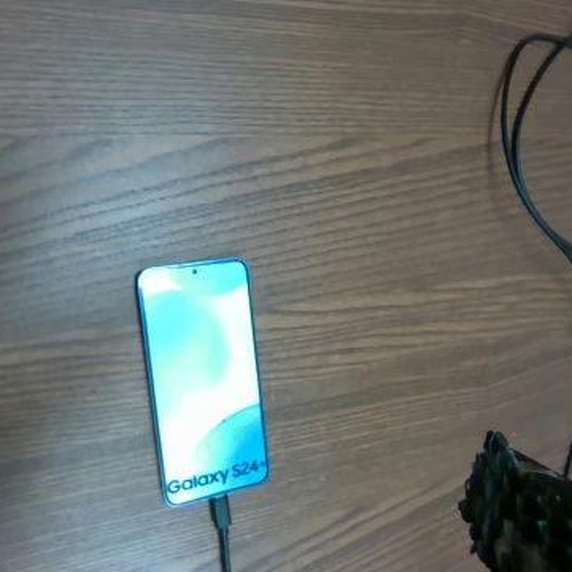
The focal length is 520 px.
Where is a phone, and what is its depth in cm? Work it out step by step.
Position in the image: (196, 293)
Edges: (190, 262), (219, 494)
Size in pixels = √((219 - 190)² + (494 - 262)²) = 234 px
Physical size ≈ 15.7 cm
Distance from the camera = focal length × physical size / size in pixels = 520 × 15.7 / 234 = 34.9 cm
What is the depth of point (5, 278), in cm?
30.5
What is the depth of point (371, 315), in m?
0.398
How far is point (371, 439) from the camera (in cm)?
40.1
